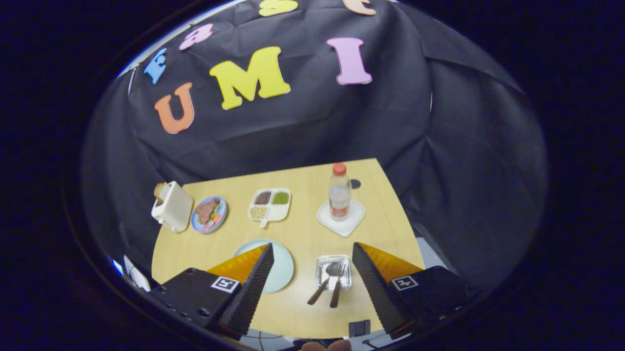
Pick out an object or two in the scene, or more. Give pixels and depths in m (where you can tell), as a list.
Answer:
- white toaster (172, 206)
- pale green plate (282, 267): 0.358 m
- divided snack tray (270, 203): 0.547 m
- water bottle (339, 191)
- wire cutlery holder (333, 272)
- white coaster (343, 227): 0.449 m

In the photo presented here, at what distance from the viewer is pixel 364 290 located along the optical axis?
28.1 cm

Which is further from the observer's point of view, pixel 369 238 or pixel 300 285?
pixel 369 238

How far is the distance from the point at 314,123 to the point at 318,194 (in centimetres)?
37.5

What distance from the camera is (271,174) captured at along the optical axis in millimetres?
722

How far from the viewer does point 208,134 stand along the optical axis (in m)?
0.638

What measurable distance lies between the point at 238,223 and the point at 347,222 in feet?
1.264

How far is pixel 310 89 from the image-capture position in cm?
57.4

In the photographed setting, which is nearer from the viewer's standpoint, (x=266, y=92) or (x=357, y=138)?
(x=266, y=92)

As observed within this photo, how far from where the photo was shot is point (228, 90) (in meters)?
0.518

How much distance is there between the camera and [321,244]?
0.418 meters

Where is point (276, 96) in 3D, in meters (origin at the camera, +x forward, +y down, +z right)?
(0.579, -0.413, -0.176)

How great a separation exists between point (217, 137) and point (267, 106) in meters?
0.318

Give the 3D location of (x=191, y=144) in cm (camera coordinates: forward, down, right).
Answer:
(64.3, -21.9, -70.0)

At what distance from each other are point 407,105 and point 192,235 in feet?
3.881

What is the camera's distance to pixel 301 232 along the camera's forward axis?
0.459 metres

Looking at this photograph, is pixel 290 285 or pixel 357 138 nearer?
pixel 290 285

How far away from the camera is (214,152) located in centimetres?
70.6
